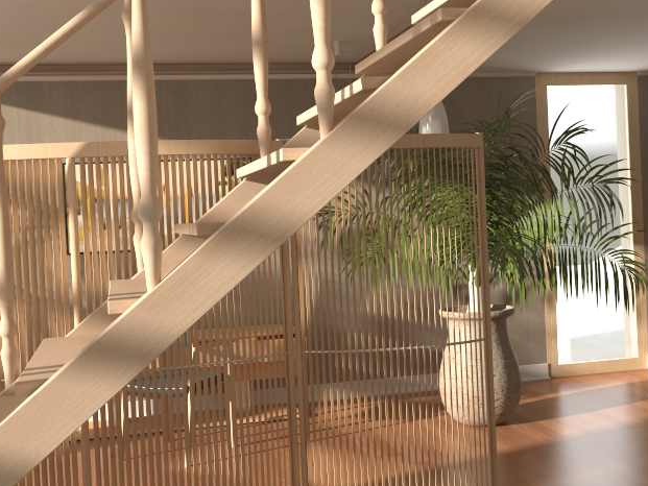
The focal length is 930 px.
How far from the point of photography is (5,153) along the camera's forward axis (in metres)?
3.08

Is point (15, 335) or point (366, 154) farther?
point (15, 335)

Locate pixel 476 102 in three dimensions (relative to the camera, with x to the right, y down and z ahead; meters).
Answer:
(1.17, -1.08, 7.07)

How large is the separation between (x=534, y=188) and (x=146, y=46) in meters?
3.84

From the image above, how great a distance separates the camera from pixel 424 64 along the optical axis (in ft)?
7.28

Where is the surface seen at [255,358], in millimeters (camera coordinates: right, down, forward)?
(-246, 412, 3325)

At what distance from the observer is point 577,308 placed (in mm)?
7303

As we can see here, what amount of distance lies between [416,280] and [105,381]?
5.06 metres

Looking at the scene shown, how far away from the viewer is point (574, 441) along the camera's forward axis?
17.3 ft

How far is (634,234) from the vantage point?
739cm

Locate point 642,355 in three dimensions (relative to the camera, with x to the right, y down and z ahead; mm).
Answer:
(2574, 907, 7420)

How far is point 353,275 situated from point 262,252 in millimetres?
1245

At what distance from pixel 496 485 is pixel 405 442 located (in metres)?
1.95

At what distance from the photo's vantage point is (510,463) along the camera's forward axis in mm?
4894

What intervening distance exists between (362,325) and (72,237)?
1060 mm

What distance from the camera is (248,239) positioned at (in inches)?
84.1

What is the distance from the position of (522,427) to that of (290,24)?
2.81 metres

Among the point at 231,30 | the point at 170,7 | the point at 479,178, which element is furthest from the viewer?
the point at 231,30

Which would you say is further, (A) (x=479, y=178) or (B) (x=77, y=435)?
(B) (x=77, y=435)

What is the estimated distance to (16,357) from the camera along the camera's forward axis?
9.65ft

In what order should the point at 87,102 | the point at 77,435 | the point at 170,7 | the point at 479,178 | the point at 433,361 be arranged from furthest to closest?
the point at 433,361, the point at 87,102, the point at 77,435, the point at 170,7, the point at 479,178

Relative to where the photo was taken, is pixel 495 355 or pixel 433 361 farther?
pixel 433 361

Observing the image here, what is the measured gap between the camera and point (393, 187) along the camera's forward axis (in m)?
6.94
